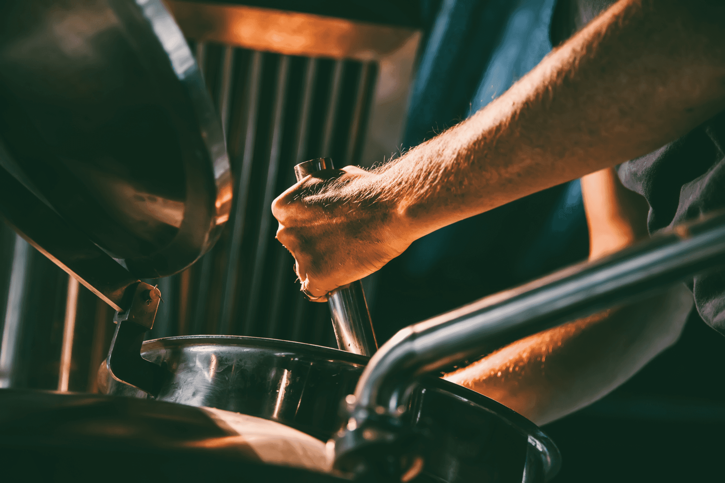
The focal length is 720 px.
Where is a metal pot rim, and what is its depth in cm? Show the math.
Position in the image: (357, 358)
Edges: (148, 341), (557, 448)
Apparent size = sqrt((557 - 148)**2 + (448 - 341)**2) = 423 px
True size ~ 38.0 cm
Depth = focal length * true size / apparent size = 720 * 38.0 / 423 = 64.7 cm
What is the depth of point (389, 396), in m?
0.45
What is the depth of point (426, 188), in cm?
71.7
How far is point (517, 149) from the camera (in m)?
0.64
